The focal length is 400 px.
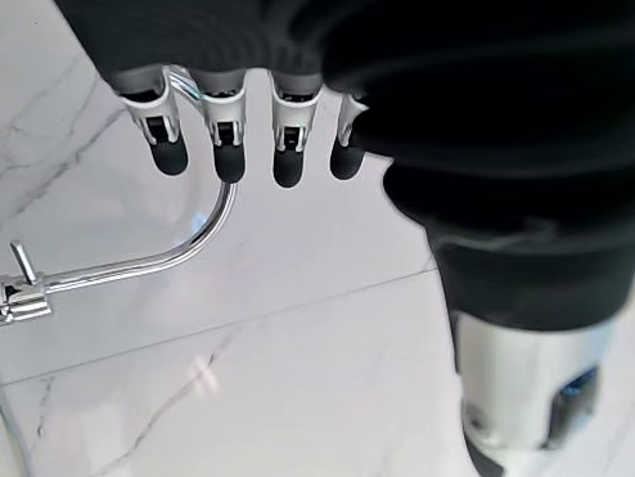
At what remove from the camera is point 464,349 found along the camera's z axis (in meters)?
0.077

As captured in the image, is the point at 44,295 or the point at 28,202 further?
the point at 28,202

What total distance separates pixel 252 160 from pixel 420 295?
41.4cm

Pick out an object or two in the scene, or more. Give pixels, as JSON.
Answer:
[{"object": "tap", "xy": [106, 271]}]

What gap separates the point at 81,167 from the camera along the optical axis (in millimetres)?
472

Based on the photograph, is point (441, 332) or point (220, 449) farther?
point (441, 332)

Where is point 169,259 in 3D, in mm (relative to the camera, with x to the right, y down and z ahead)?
(-176, 24, 459)

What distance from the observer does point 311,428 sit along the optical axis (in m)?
0.688

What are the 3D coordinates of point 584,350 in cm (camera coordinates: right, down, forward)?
(4.4, 1.9, 6.8)

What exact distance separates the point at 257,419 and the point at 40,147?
0.497m

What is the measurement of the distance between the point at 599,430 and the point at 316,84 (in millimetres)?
1456

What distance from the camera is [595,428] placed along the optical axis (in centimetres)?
115.9

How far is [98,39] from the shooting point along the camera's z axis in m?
0.072

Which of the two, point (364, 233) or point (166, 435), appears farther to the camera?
point (364, 233)

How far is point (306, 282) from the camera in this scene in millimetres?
644

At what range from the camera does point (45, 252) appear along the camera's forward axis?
18.20 inches

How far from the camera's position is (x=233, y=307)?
23.19 inches

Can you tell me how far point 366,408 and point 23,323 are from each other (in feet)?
1.878
